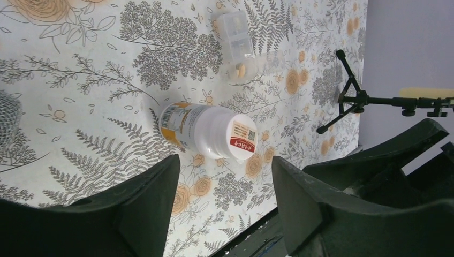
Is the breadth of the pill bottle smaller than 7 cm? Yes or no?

yes

